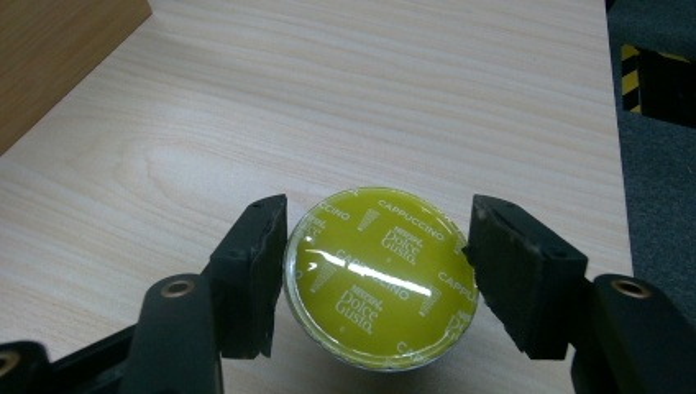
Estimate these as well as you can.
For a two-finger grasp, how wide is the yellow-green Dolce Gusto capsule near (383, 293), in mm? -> ~44 mm.
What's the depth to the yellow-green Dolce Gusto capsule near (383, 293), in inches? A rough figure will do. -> ~3 in.
